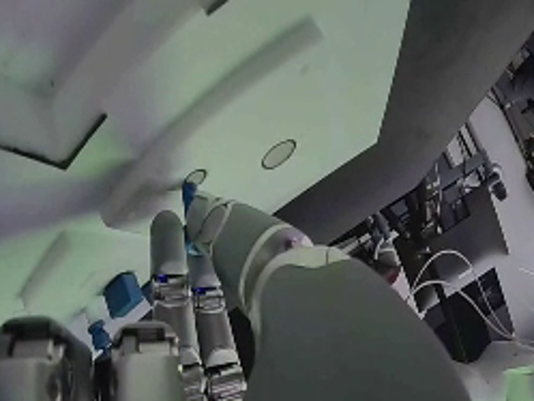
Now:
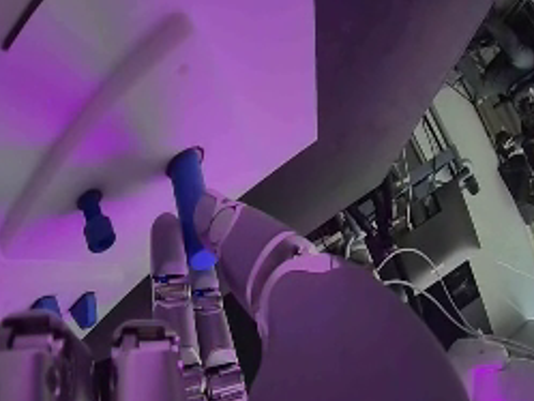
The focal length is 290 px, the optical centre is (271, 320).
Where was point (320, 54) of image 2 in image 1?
[397, 66]
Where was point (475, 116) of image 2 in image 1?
[503, 121]
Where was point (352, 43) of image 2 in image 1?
[422, 58]
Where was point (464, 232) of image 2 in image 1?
[492, 238]
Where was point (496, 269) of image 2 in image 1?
[522, 277]
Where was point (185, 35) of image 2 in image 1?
[312, 40]
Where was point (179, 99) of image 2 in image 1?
[290, 94]
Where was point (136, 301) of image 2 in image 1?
hidden
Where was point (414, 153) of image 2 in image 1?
[444, 157]
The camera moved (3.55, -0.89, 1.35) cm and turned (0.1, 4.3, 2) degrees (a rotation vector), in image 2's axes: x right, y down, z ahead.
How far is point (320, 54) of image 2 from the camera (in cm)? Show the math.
Same point in image 1: (397, 66)
Lens distortion: too large to triangulate
Depth ~ 13.7 cm
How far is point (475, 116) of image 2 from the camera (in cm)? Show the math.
Same point in image 1: (503, 121)
Lens distortion: too large to triangulate
Depth ~ 220.6 cm
